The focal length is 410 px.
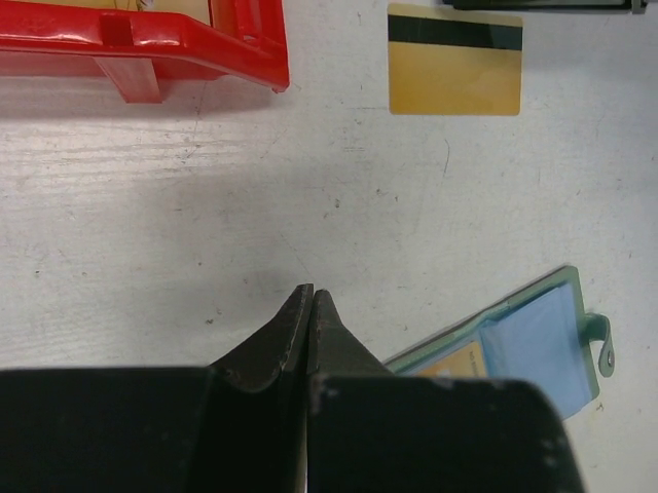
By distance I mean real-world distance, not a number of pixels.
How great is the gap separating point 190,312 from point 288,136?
0.314 feet

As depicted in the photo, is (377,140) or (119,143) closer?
(119,143)

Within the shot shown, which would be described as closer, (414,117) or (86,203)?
(86,203)

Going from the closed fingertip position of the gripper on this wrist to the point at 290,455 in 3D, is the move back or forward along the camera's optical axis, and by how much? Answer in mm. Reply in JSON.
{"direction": "back", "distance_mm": 84}

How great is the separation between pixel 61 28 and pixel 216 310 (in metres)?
0.129

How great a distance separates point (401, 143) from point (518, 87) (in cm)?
8.3

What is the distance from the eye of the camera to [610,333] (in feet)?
0.882

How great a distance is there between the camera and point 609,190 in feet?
0.878

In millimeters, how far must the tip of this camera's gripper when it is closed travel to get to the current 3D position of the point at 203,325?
72

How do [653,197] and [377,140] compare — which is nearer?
[377,140]

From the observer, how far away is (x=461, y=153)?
0.225 m

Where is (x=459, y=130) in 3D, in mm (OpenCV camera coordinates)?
(73, -66, 223)

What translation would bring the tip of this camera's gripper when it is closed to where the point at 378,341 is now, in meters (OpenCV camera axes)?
(0.034, 0.034, 0.077)

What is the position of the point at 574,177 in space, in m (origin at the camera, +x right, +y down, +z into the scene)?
(0.158, -0.047, 0.256)

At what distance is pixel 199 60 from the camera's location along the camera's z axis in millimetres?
111

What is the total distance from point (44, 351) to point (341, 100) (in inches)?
6.96

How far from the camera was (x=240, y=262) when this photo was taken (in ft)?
0.638

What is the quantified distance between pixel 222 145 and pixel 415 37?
0.114m

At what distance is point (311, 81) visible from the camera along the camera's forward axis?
0.192 meters

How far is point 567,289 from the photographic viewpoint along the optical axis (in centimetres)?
25.9

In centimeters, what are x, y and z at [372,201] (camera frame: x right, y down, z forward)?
(2.4, -2.6, 21.2)

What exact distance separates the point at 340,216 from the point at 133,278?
0.102 m

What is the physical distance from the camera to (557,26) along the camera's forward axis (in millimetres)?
234

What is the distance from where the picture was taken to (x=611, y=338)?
272 millimetres

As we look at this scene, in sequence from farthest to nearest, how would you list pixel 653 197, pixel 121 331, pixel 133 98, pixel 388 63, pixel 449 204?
pixel 653 197
pixel 449 204
pixel 388 63
pixel 121 331
pixel 133 98

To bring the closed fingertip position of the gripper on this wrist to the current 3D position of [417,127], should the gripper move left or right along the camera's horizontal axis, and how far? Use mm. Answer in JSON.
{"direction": "right", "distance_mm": 53}

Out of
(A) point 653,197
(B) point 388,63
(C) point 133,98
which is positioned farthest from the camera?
(A) point 653,197
